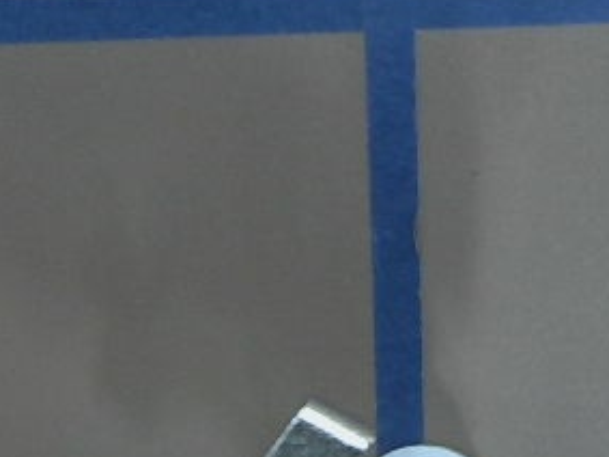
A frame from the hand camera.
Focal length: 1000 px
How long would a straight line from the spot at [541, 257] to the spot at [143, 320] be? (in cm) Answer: The distance is about 8.4 cm.
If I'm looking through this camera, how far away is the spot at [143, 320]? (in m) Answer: Approximately 0.214 m.
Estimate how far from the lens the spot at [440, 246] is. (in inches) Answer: Its depth is about 8.0 in.
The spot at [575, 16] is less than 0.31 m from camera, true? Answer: yes
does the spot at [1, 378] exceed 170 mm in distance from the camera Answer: yes
